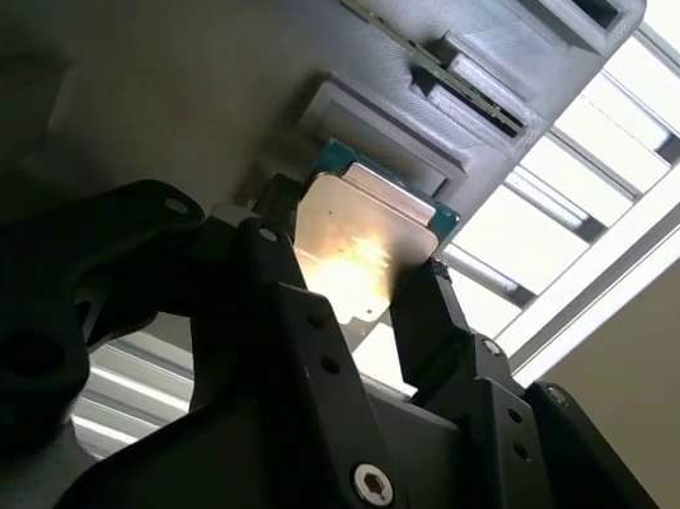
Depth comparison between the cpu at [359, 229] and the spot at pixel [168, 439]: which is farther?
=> Looks like the cpu at [359, 229].
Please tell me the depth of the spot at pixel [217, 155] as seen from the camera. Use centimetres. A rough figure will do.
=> It's 18 centimetres away.
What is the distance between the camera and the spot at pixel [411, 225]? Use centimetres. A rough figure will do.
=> I'd estimate 14 centimetres.
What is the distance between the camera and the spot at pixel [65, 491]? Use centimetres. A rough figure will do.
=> Depth: 6 centimetres.
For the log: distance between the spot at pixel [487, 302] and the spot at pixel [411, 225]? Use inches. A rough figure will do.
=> Estimated: 4 inches.
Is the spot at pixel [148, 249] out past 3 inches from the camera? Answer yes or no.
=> yes
